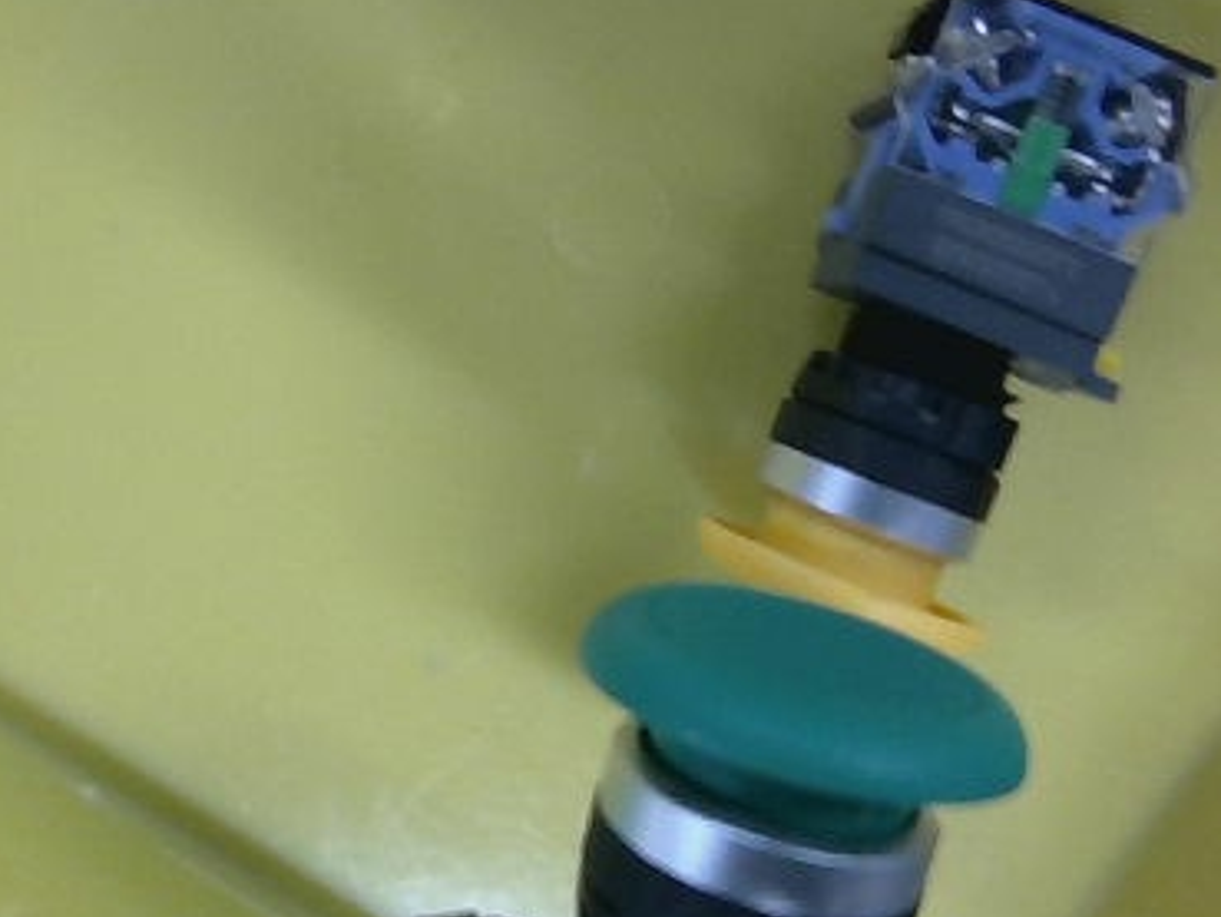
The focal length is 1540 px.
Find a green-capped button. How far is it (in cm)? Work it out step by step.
Location: (802, 713)
Endpoints: (595, 621), (980, 796)
Span in pixels = sqrt((980 - 595)^2 + (796 - 621)^2) = 423 px
Actual span ≈ 3.9 cm
Distance from the camera = focal length * actual span / span in pixels = 1540 * 3.9 / 423 = 14.2 cm
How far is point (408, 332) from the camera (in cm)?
21.3
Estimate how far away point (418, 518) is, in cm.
21.7
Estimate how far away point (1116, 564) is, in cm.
21.8
